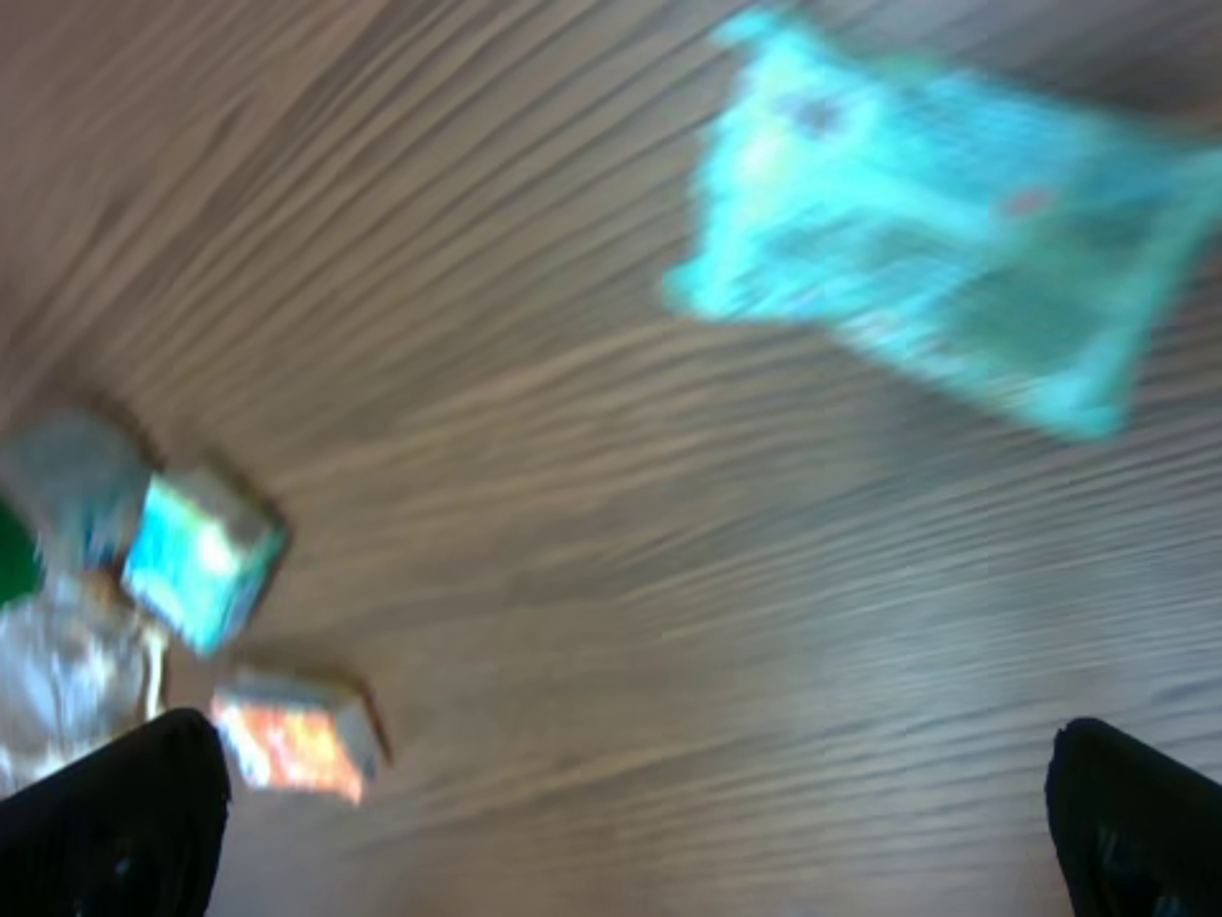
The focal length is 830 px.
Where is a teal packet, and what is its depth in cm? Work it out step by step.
Location: (953, 215)
Edge pixels: (705, 163), (1175, 295)
Span in the image = sqrt((1175 - 705)**2 + (295 - 163)**2) = 488 px
Real span ~ 12.3 cm
Depth = focal length * real span / span in the image = 830 * 12.3 / 488 = 20.9 cm
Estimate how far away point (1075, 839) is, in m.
0.09
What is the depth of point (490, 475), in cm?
30.6
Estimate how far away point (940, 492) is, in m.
0.25
